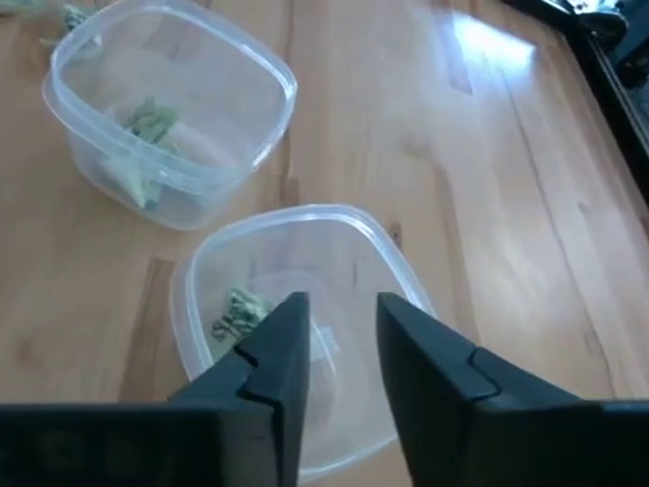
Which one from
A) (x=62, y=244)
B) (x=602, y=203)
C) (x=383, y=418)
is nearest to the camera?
(x=62, y=244)

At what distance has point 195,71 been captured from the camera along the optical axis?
0.222 metres

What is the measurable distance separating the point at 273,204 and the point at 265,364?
0.167 meters

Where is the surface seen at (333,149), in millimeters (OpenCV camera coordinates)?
(5, -57, 269)

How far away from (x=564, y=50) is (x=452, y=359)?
0.568 m

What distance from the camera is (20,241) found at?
168 millimetres

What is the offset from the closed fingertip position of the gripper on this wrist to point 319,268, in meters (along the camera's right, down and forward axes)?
(-0.009, -0.006, 0.111)

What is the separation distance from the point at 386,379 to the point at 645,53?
11.965 ft

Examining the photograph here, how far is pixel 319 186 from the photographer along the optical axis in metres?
0.249

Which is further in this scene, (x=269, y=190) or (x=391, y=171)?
(x=391, y=171)

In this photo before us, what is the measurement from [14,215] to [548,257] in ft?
1.017

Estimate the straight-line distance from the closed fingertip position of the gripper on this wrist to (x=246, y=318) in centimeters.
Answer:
6.5

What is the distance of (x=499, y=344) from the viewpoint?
0.814 ft

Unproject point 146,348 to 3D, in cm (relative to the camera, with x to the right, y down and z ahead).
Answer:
(-6.9, 4.1, 16.9)

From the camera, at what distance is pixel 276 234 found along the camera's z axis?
0.160m

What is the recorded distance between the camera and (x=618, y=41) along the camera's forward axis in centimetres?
53.9

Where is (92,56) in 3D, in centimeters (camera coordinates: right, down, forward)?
(-9.3, -7.5, 17.2)

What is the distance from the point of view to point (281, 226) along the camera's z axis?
15.9cm

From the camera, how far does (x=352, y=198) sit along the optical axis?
25.6cm

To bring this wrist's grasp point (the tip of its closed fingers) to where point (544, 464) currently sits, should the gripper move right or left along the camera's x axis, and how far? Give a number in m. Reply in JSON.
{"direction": "right", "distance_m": 0.016}

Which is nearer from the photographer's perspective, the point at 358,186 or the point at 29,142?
the point at 29,142

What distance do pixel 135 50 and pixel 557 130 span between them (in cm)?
36.1

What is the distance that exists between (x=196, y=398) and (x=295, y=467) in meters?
0.030

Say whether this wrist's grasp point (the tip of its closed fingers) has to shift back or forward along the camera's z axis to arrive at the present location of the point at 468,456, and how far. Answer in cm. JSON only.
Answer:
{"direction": "back", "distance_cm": 4.6}

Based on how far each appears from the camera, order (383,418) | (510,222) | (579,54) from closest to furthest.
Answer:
(383,418), (510,222), (579,54)

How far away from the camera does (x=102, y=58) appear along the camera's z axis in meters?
0.187

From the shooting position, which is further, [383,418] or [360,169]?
[360,169]
